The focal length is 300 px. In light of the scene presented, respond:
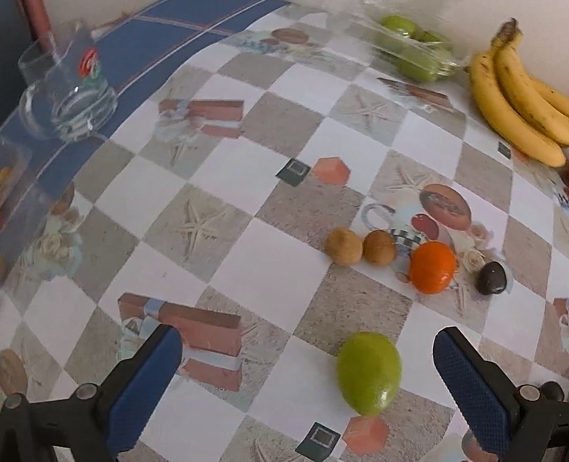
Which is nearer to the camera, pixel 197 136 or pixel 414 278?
pixel 414 278

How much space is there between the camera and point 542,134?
9.83 inches

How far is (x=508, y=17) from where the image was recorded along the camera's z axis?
0.832ft

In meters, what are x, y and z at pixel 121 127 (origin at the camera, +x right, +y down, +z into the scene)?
(-0.172, -0.109, 0.272)

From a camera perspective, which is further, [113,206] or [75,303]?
[113,206]

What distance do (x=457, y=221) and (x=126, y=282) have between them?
273 millimetres

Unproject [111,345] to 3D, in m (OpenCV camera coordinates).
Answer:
(-0.126, 0.081, 0.182)

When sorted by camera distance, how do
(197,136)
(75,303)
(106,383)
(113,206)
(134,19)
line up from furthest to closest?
(134,19) → (197,136) → (113,206) → (75,303) → (106,383)

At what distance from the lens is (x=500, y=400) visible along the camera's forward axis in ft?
0.188

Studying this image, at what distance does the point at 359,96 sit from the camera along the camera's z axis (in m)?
0.288

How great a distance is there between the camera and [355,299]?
0.203 meters

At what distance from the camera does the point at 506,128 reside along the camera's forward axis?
0.267 metres

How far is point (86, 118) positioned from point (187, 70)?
4.93 inches

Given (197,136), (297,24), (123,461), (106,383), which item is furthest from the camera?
(297,24)

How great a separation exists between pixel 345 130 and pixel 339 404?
230 millimetres

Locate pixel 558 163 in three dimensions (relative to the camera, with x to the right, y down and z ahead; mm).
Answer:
(332, -87, 250)

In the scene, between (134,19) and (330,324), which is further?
(134,19)

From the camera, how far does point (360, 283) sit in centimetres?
20.9

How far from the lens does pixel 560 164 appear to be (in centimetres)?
25.1

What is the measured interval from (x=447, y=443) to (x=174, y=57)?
1.601 feet

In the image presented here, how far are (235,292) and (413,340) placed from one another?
129 mm

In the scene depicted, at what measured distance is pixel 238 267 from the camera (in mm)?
212

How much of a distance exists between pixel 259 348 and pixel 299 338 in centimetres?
2.7
